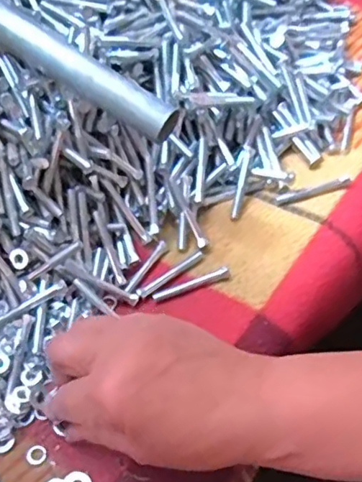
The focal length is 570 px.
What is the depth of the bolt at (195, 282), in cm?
40.3
